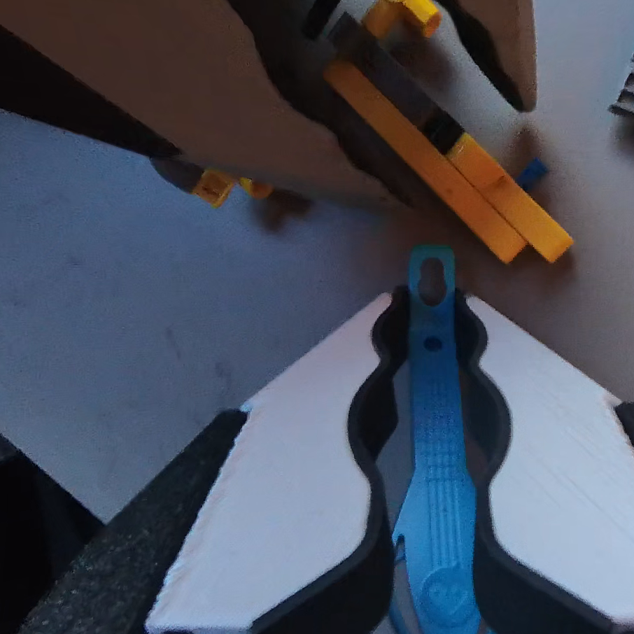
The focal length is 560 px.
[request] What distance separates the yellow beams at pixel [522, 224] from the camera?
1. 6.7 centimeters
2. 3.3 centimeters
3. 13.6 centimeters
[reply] 3
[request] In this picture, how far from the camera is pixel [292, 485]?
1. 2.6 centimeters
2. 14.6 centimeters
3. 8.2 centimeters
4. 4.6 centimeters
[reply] 3
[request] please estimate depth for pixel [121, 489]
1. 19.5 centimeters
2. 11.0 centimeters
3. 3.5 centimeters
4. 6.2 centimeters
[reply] 1
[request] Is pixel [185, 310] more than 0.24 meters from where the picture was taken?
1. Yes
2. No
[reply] 2
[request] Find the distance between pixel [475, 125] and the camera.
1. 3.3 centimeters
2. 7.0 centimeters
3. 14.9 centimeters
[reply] 3
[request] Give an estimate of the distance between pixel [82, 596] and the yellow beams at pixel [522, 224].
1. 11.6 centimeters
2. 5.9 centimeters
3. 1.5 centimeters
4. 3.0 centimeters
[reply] 1
